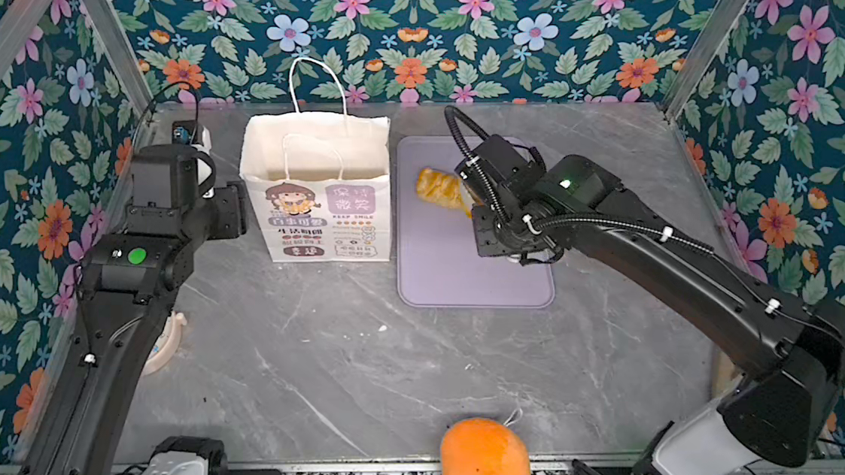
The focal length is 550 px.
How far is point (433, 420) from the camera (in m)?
0.829
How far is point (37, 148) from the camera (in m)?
0.915
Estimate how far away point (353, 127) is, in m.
0.859
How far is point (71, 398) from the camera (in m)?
0.426
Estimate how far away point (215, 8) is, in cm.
107.7
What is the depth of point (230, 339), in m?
0.913
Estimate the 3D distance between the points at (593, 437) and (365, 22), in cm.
82.1
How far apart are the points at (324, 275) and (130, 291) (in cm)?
52.8
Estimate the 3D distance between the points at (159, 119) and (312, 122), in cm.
56.0
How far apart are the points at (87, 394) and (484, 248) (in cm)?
45.3
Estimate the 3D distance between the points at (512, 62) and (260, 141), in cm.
58.8
